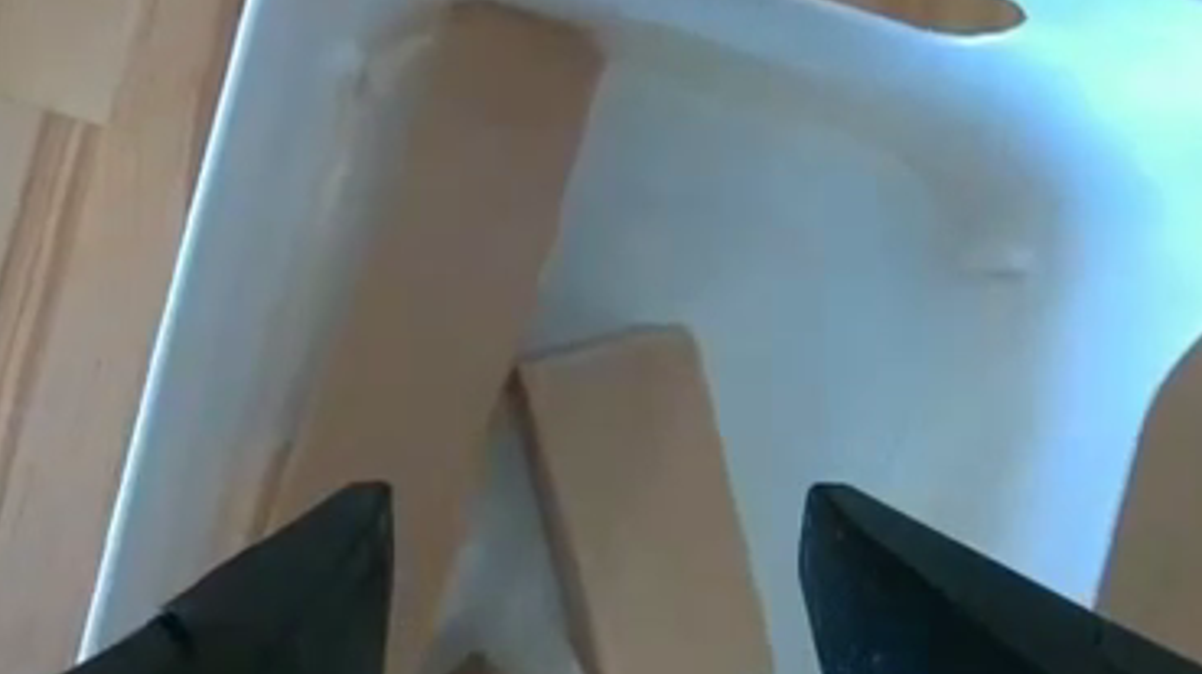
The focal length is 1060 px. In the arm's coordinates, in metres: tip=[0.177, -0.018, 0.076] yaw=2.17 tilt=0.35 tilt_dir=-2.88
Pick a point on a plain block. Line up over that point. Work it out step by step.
Plain block: at (636, 516)
Spot straight below the gripper: (532, 463)
Offset right in the picture ≈ 0.018 m
Offset up in the picture ≈ -0.010 m
Picture right, in the arm's axes = (cos(yaw), sin(yaw)) = (cos(2.17), sin(2.17)) = (-0.564, 0.826)
Picture up, in the arm's axes = (-sin(yaw), cos(yaw)) = (-0.826, -0.564)
Move = offset right × picture right + offset up × picture up = 0.018 × (-0.564, 0.826) + (-0.010) × (-0.826, -0.564) = (-0.002, 0.021) m
New position = tip + move = (0.177, -0.018) + (-0.002, 0.021) = (0.175, 0.003) m
Length of the move = √((-0.002)² + 0.021²) = 0.021 m
Lined up already (within 0.02 m)? 0.021 ≥ 0.02, so no
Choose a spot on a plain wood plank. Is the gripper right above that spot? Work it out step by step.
Plain wood plank: at (447, 281)
Spot straight below the gripper: (532, 463)
Offset right in the picture ≈ -0.014 m
Offset up in the picture ≈ 0.030 m
Picture right, in the arm's axes = (cos(yaw), sin(yaw)) = (cos(2.17), sin(2.17)) = (-0.564, 0.826)
Picture up, in the arm's axes = (-sin(yaw), cos(yaw)) = (-0.826, -0.564)
Move = offset right × picture right + offset up × picture up = -0.014 × (-0.564, 0.826) + 0.030 × (-0.826, -0.564) = (-0.017, -0.028) m
New position = tip + move = (0.177, -0.018) + (-0.017, -0.028) = (0.160, -0.046) m
Length of the move = √((-0.017)² + (-0.028)²) = 0.033 m
Lined up (within 0.02 m)? 0.033 ≥ 0.02, so no
